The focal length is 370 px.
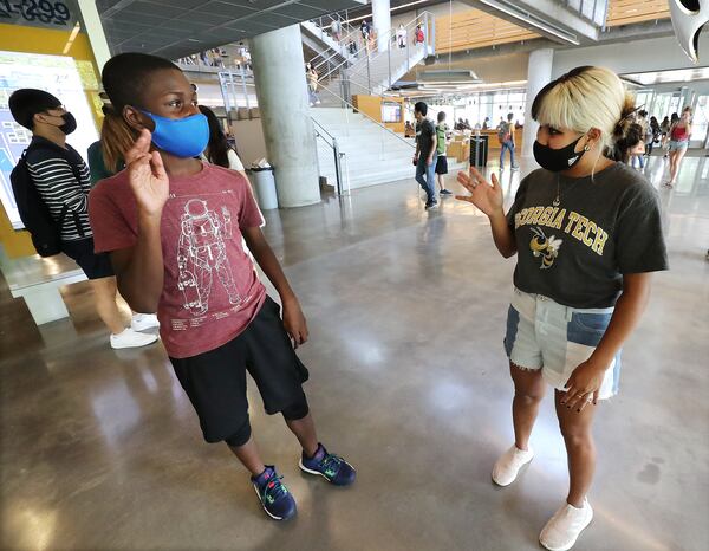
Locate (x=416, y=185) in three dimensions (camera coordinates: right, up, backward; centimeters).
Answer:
(151, 220, -899)

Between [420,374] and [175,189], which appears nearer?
[175,189]

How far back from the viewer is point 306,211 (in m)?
6.94

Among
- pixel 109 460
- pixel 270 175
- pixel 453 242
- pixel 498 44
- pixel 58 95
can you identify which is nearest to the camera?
pixel 109 460

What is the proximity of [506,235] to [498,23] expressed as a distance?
1572 cm

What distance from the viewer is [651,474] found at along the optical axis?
1.58m

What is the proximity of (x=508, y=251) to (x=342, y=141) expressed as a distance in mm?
9260

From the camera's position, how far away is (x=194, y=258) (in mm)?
1125

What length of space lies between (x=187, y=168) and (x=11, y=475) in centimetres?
184

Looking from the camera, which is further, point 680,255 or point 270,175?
point 270,175

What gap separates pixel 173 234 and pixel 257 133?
1171 centimetres

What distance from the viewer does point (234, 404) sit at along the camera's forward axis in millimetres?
1303

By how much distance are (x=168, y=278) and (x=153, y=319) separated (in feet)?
7.38

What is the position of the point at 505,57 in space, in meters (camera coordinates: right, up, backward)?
(6.18, 8.94, -15.17)

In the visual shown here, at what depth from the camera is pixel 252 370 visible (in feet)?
4.50

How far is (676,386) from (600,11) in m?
13.6

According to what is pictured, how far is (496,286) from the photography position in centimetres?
347

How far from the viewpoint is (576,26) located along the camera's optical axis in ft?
34.4

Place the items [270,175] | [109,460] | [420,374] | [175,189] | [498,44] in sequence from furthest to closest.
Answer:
[498,44]
[270,175]
[420,374]
[109,460]
[175,189]

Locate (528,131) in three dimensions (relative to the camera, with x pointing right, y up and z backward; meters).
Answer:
(6.23, 5.13, -13.22)

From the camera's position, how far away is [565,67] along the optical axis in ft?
43.8

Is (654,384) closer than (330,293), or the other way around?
(654,384)

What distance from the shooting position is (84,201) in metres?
2.46
